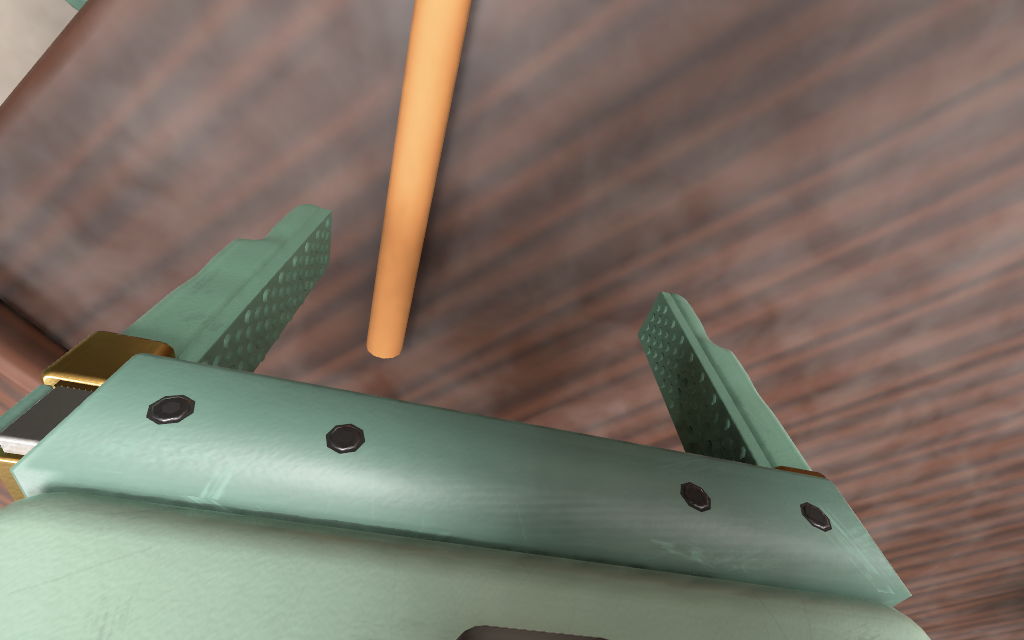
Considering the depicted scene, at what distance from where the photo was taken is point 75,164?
0.677 ft

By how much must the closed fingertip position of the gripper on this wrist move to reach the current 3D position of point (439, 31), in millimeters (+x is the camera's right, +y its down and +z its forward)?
(-22, -90, 9)

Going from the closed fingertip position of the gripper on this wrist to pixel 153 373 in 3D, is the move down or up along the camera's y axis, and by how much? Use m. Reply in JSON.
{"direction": "down", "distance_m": 0.021}

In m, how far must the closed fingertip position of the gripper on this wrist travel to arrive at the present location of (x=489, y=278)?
0.091

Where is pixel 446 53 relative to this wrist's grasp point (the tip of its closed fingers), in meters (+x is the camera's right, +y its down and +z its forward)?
(-0.020, -0.085, 0.015)

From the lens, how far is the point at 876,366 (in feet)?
0.921

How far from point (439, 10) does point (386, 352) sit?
0.530 feet

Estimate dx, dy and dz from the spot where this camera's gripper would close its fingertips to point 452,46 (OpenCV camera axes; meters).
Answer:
(-0.018, -0.088, 0.015)

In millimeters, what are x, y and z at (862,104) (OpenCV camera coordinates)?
(153, -94, 194)

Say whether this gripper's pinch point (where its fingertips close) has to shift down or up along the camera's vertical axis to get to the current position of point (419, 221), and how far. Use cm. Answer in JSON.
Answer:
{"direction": "up", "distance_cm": 3.1}

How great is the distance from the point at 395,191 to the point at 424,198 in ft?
0.042

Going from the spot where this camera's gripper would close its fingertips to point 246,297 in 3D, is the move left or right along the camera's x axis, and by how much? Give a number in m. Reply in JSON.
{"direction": "left", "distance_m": 0.052}

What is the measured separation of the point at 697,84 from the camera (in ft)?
0.622

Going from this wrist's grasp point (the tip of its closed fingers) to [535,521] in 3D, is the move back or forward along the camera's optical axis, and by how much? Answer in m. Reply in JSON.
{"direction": "back", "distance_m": 0.097}

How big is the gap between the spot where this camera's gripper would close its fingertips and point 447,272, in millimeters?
94

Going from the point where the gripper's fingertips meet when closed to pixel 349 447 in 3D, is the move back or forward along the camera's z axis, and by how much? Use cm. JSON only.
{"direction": "back", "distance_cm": 9.6}

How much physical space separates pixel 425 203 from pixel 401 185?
13 mm

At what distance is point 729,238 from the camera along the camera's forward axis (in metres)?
0.230

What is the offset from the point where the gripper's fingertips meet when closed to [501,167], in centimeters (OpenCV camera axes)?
(0.0, -5.7, 5.7)

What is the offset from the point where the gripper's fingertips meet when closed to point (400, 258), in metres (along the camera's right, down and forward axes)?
(-0.049, -0.015, 0.061)
